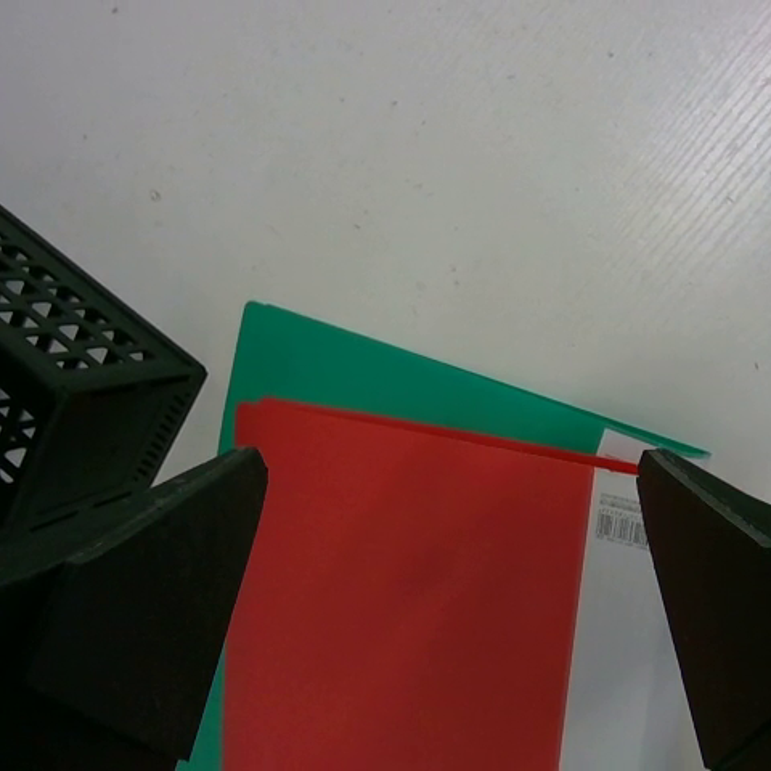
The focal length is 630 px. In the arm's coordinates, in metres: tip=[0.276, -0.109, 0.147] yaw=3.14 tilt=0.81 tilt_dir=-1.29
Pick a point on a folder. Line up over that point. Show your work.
Folder: pixel (389, 641)
Where the gripper would land: (555, 394)
Offset right in the image: about -0.081 m
Offset up in the image: about -0.126 m
Image right, in the arm's axes = (cos(yaw), sin(yaw)) = (cos(3.14), sin(3.14)) = (-1.000, 0.002)
Image up, in the arm's axes = (-sin(yaw), cos(yaw)) = (-0.002, -1.000)
Move = offset right * image right + offset up * image up = -0.081 * (-1.000, 0.002) + (-0.126) * (-0.002, -1.000) = (0.081, 0.126) m
New position = tip + move = (0.276, -0.109) + (0.081, 0.126) = (0.357, 0.017) m
Length of the move = sqrt(0.081^2 + 0.126^2) = 0.150 m
Already lined up (within 0.02 m)? 0.150 >= 0.02, so no
